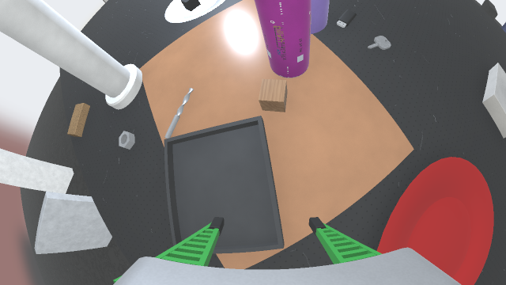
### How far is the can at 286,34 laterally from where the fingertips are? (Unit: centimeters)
Maybe 2.1cm right.

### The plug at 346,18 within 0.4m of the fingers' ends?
yes

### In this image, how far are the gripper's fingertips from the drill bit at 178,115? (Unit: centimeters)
Roughly 19.1cm.

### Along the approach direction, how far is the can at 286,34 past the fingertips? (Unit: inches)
Roughly 1.0in ahead of the tips.

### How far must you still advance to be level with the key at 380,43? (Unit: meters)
The key at 380,43: 0.091m.

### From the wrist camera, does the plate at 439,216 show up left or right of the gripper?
right

